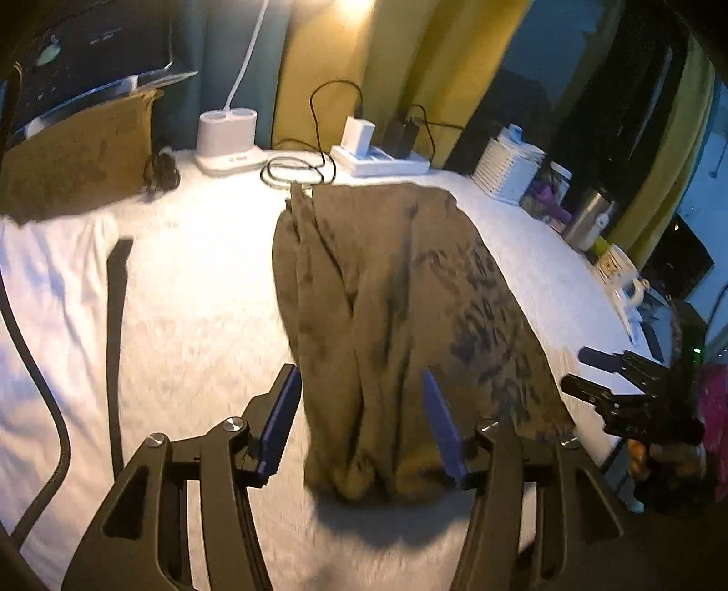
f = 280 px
Straight-line distance, pixel (309,271) to the white textured bedspread @ (191,318): 10.7 centimetres.
Looking through the camera, pixel (543,194) is about 52.4 centimetres away.
The photo places the power strip @ (382,159) at a depth of 42.4 centimetres.
The estimated depth of the white textured bedspread @ (191,318) from the camera is 18.4 centimetres.
From the viewpoint of this photo, the olive-brown garment @ (401,309) is 21.5 centimetres away.
The distance from the camera to pixel (448,298) is 24.0 centimetres.
